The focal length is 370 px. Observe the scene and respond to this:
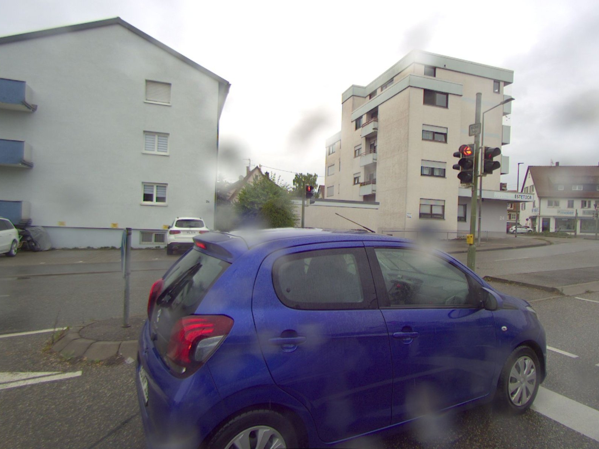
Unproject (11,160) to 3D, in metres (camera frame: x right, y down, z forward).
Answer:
(-12.98, -2.78, 17.29)

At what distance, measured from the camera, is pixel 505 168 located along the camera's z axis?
1347 inches

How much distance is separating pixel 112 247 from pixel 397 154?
70.9 ft

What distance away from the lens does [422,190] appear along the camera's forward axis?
29457mm

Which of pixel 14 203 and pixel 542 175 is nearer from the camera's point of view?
pixel 14 203

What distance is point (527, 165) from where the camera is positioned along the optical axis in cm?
7075

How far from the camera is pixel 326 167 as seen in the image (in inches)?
2017

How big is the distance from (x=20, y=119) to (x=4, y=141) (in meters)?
1.69

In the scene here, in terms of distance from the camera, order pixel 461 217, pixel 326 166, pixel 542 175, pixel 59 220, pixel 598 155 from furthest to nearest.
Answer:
pixel 598 155 → pixel 542 175 → pixel 326 166 → pixel 461 217 → pixel 59 220

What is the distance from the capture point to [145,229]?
20.2 metres

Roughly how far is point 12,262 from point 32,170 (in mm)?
8718

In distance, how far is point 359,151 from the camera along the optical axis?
36.1 m

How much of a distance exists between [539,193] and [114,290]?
2803 inches

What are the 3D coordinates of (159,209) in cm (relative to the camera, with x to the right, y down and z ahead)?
(-751, -77, 2020)

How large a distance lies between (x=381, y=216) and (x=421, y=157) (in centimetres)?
589

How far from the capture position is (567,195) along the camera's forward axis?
64951mm

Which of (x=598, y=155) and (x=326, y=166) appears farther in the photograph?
(x=598, y=155)

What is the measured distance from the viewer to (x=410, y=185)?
29.1 m

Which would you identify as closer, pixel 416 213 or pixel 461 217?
pixel 416 213

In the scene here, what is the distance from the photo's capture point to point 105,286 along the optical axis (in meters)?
19.4

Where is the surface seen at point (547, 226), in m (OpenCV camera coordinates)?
(45.56, 0.31, 65.71)

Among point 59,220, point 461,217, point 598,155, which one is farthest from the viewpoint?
point 598,155

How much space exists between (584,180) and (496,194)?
156 feet
